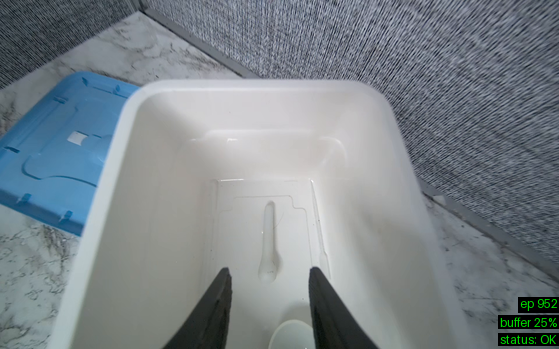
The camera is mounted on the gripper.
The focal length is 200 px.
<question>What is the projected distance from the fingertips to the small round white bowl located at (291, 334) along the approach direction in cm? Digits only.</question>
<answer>7.2</answer>
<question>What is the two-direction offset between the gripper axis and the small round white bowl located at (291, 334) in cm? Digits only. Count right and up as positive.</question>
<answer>(2.7, -20.3)</answer>
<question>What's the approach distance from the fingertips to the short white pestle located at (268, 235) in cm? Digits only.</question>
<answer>15.8</answer>
